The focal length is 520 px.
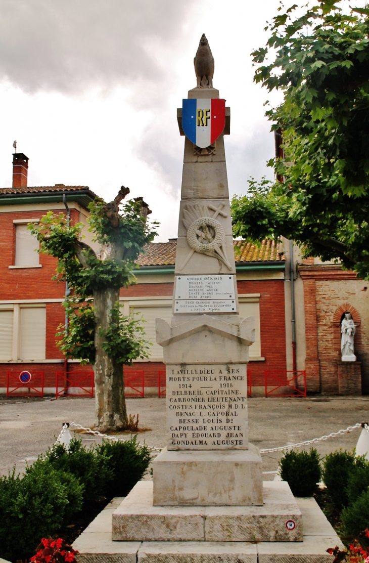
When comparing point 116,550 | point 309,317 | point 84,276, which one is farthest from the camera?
point 309,317

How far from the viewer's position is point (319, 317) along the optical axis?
20.1 metres

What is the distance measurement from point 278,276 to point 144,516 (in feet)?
55.0

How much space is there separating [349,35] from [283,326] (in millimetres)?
15011

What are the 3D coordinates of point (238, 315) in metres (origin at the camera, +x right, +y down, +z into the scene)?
(0.56, 0.35, 5.35)

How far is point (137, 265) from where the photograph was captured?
12.3 meters

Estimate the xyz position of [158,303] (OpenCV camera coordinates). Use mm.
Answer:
(-1039, 905, 21062)

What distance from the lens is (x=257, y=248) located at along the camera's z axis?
22.5 m

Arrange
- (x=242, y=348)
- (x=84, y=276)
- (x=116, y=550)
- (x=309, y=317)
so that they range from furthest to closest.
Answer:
(x=309, y=317)
(x=84, y=276)
(x=242, y=348)
(x=116, y=550)

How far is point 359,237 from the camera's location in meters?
11.8

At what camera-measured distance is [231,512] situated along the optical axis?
4453 mm

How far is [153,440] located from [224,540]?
20.4 feet

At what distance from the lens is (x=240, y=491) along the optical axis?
4.66 metres

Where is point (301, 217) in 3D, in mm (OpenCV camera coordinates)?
(2870, -1581, 12750)

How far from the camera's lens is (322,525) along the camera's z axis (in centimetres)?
466

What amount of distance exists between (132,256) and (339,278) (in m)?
11.0

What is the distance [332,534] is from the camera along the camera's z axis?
4.42 m

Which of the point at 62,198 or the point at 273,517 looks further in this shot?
the point at 62,198

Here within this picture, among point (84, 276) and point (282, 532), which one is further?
point (84, 276)

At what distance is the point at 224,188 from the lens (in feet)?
18.6

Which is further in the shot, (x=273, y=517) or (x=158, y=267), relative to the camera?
(x=158, y=267)

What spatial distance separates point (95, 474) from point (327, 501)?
2642 millimetres

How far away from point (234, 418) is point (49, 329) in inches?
684
